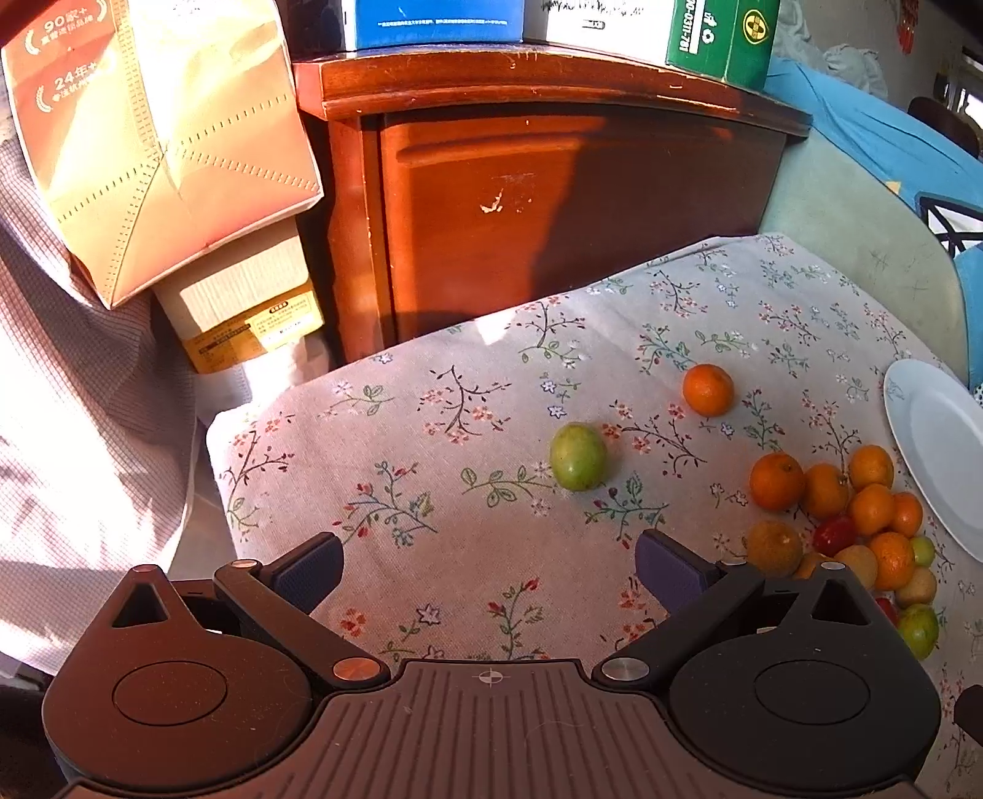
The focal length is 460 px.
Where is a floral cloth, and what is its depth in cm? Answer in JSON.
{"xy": [418, 453], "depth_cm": 22.4}
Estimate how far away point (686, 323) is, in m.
0.309
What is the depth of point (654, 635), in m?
0.069
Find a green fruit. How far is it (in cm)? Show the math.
Location: (578, 456)
Edges: (578, 423), (578, 490)
Size in pixels = 490 − 423 = 67 px
True size ≈ 3.1 cm
Depth = focal length × true size / size in pixels = 460 × 3.1 / 67 = 21.3 cm
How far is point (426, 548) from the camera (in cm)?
19.0
